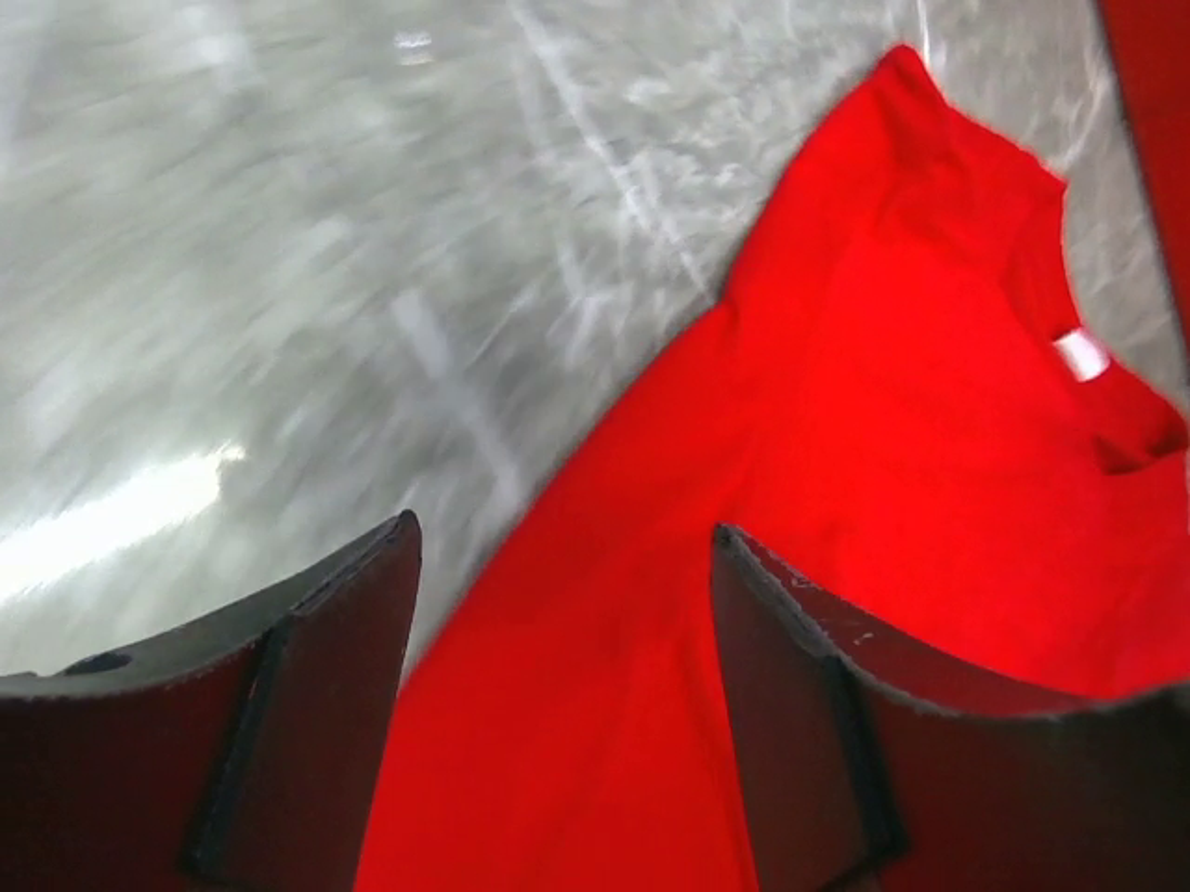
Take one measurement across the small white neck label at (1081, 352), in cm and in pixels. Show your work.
Physical span: about 2.7 cm
Edges: (1069, 333), (1098, 376)
Apparent span = sqrt((1098 - 1069)^2 + (376 - 333)^2) = 52 px
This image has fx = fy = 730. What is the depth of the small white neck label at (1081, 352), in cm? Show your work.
Distance = focal length * physical span / apparent span = 730 * 2.7 / 52 = 37.9 cm
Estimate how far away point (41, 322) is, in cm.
21.2
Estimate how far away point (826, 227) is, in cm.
30.8
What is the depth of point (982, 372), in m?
0.35
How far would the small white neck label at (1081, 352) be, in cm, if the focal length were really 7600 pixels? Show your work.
Distance = focal length * physical span / apparent span = 7600 * 2.7 / 52 = 394.6 cm
